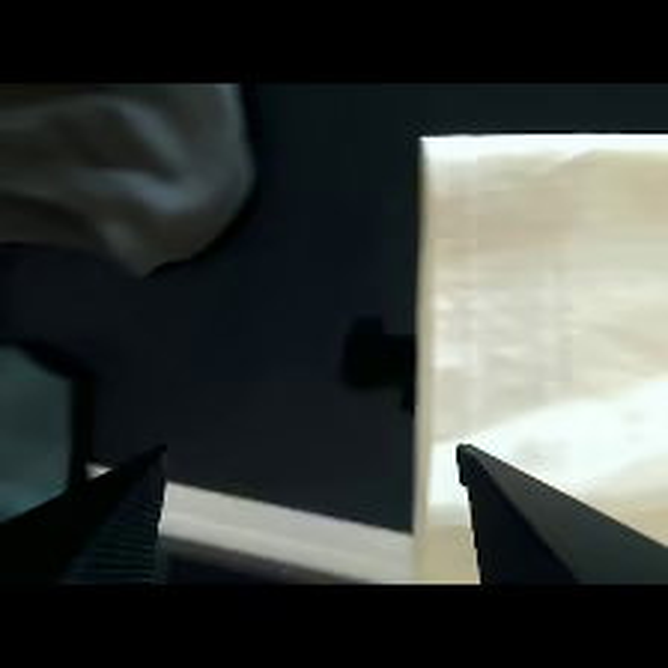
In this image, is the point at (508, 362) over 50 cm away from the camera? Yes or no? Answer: No.
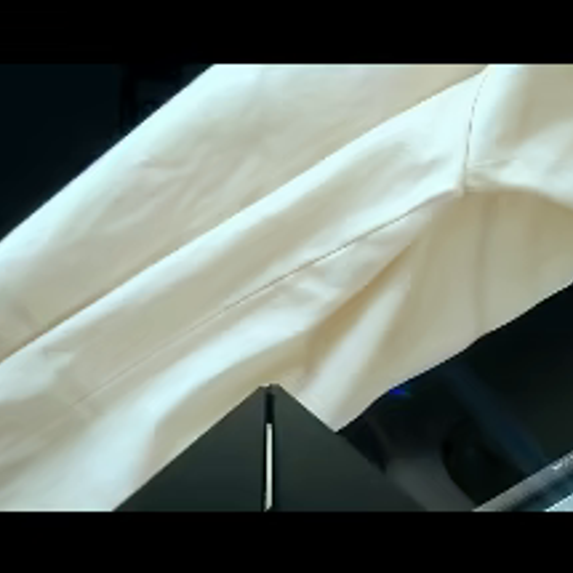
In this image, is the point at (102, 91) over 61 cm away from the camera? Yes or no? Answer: No.
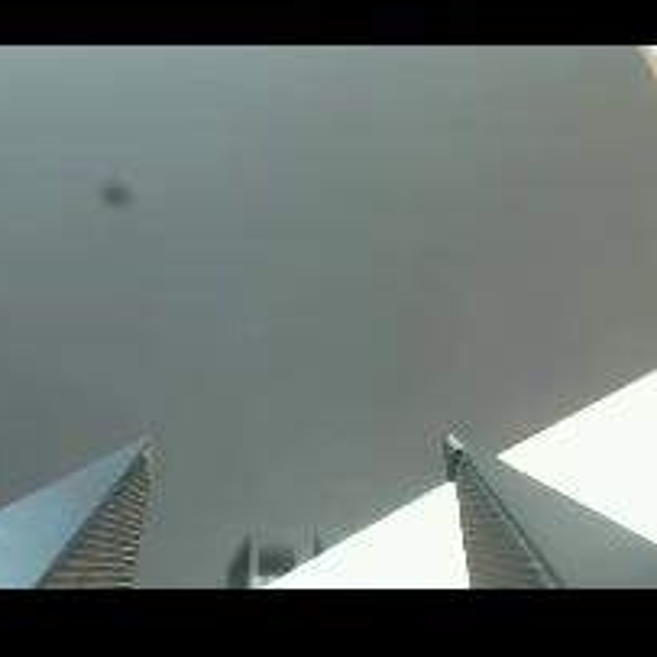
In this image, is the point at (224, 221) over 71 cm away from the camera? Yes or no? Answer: No.
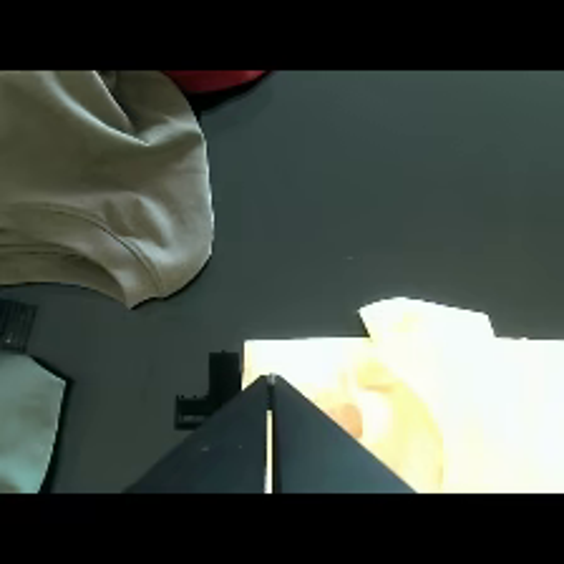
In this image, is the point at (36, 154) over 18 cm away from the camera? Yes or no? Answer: Yes.
